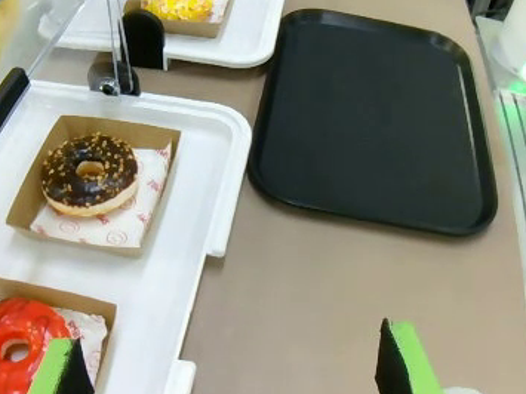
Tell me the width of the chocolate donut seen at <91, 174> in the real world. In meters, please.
0.092 m
